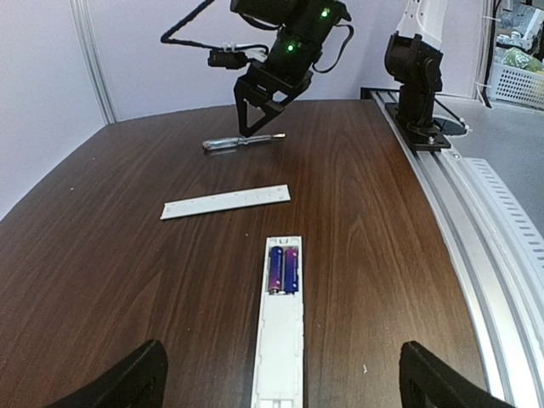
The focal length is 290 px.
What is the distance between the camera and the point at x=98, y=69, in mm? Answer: The distance from the camera to the point at x=98, y=69 is 634 millimetres.
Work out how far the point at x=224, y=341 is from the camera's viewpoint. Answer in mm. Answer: Seen from the camera, the point at x=224, y=341 lies at a depth of 193 millimetres.
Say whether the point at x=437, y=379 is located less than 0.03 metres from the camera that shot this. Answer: No.
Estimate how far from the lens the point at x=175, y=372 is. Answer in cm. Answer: From the lens, the point at x=175, y=372 is about 17.4 centimetres away.
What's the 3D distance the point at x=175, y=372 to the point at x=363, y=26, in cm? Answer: The vector from the point at x=175, y=372 to the point at x=363, y=26 has a length of 68.4 centimetres.
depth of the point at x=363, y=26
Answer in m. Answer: The point at x=363, y=26 lies at roughly 0.527 metres from the camera.
